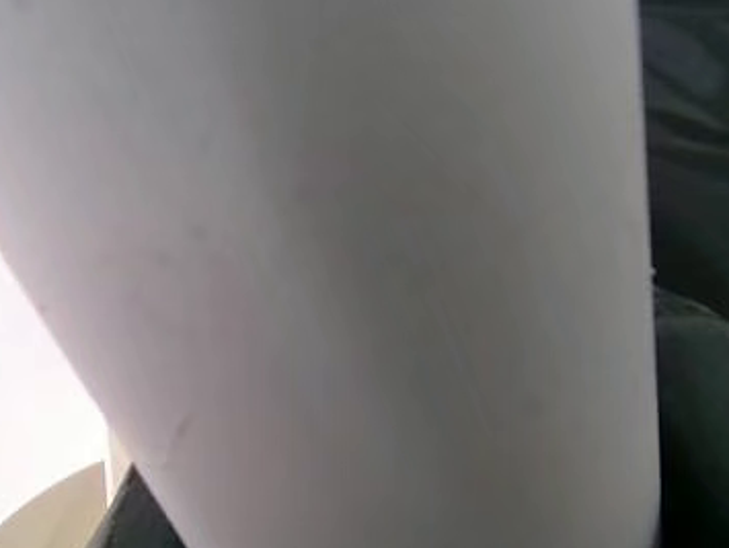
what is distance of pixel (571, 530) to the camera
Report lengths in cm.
Around 5.4 cm.
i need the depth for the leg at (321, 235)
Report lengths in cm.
Around 5.5 cm.
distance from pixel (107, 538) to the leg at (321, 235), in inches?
Around 1.2 in.
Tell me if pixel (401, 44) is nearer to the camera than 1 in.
No.
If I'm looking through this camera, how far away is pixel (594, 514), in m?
Around 0.054 m.
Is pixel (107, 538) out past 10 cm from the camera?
No.
